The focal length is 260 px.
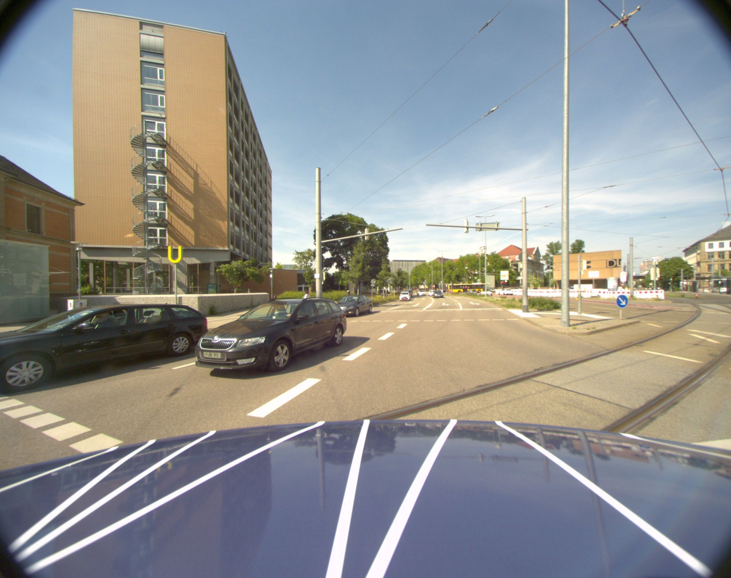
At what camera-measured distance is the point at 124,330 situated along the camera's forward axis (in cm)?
588

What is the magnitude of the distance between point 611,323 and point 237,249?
45.7m

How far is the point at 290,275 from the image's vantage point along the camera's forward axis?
4304 centimetres

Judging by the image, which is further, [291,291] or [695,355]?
[291,291]

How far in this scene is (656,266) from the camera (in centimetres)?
3007

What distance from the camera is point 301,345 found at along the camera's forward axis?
588cm

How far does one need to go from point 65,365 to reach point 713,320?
2589cm

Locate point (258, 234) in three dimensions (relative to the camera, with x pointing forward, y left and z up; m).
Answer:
(57.18, 24.14, 12.69)

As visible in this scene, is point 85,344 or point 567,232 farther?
point 567,232

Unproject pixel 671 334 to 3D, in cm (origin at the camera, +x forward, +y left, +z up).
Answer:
(988, -1173, -163)

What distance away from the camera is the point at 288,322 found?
20.1ft

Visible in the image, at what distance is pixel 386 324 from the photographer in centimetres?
1461

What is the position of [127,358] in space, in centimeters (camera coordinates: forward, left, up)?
(573, 535, -148)

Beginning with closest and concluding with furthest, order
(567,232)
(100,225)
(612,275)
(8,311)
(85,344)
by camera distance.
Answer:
(85,344), (567,232), (8,311), (100,225), (612,275)

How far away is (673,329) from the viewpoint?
11045mm

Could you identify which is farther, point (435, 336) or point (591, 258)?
point (591, 258)

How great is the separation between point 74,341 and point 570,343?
12.7 m

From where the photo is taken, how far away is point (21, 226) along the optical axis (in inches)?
846

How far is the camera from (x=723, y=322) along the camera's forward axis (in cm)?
1313

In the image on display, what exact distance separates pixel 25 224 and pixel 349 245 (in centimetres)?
4787

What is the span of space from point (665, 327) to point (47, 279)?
3191 centimetres

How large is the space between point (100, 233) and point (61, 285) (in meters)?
12.3

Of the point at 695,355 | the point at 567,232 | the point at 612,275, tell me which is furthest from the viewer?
the point at 612,275
